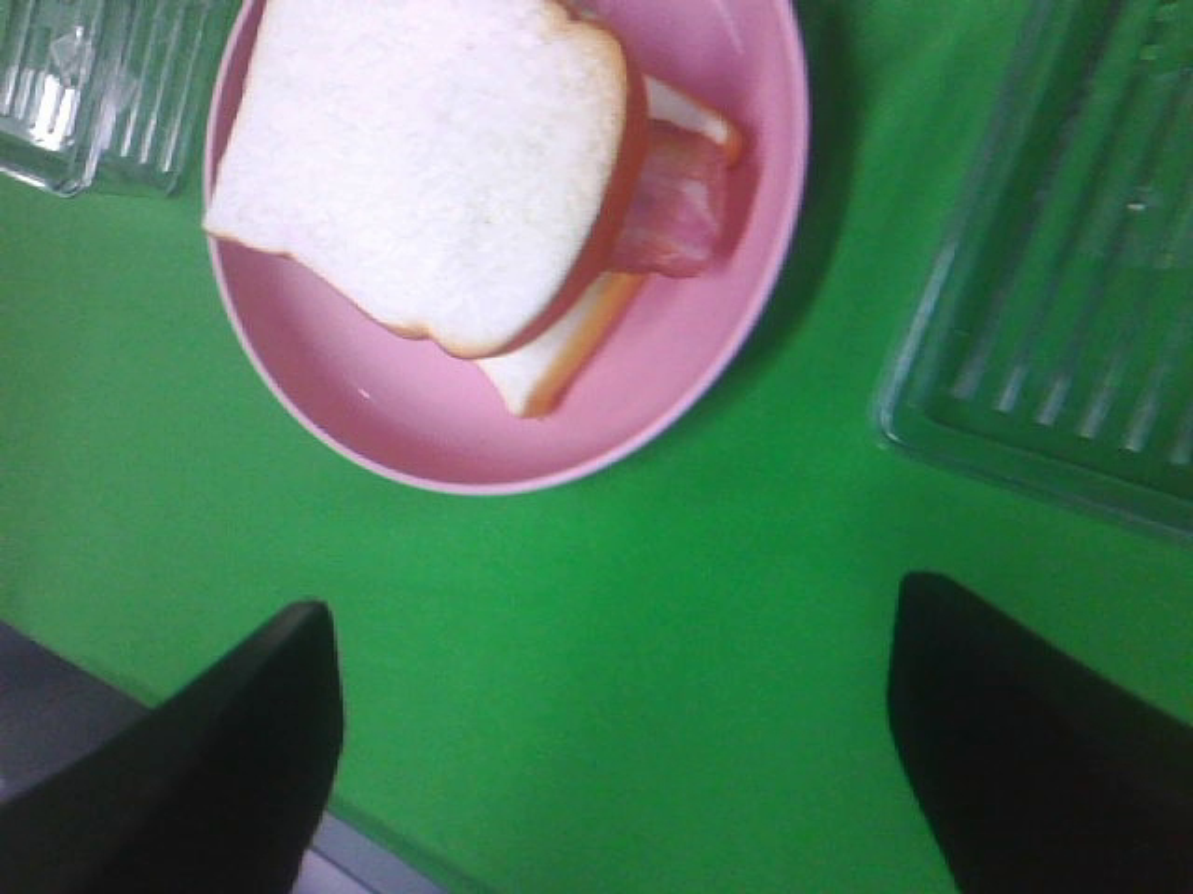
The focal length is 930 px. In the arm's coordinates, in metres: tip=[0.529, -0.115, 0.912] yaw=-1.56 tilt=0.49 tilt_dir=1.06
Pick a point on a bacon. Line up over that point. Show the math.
Bacon: at (668, 237)
Where the gripper would land: (830, 450)
Gap right in the picture ≈ -0.044 m
Gap up in the picture ≈ 0.063 m
Picture right, in the arm's axes = (cos(yaw), sin(yaw)) = (cos(-1.56), sin(-1.56)) = (0.011, -1.000)
Picture up, in the arm's axes = (-sin(yaw), cos(yaw)) = (1.000, 0.011)
Move = gap right × picture right + gap up × picture up = -0.044 × (0.011, -1.000) + 0.063 × (1.000, 0.011) = (0.063, 0.045) m
Goal = tip + move = (0.529, -0.115) + (0.063, 0.045) = (0.592, -0.070) m
Distance to move = √(0.063² + 0.045²) = 0.077 m
Already lined up (within 0.02 m)? 0.077 ≥ 0.02, so no
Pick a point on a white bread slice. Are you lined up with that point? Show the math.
White bread slice: at (437, 153)
Where the gripper would land: (830, 450)
Gap right in the picture ≈ -0.104 m
Gap up in the picture ≈ 0.086 m
Picture right, in the arm's axes = (cos(yaw), sin(yaw)) = (cos(-1.56), sin(-1.56)) = (0.011, -1.000)
Picture up, in the arm's axes = (-sin(yaw), cos(yaw)) = (1.000, 0.011)
Move = gap right × picture right + gap up × picture up = -0.104 × (0.011, -1.000) + 0.086 × (1.000, 0.011) = (0.085, 0.105) m
Goal = tip + move = (0.529, -0.115) + (0.085, 0.105) = (0.614, -0.010) m
Distance to move = √(0.085² + 0.105²) = 0.135 m
Lined up (within 0.02 m)? 0.135 ≥ 0.02, so no
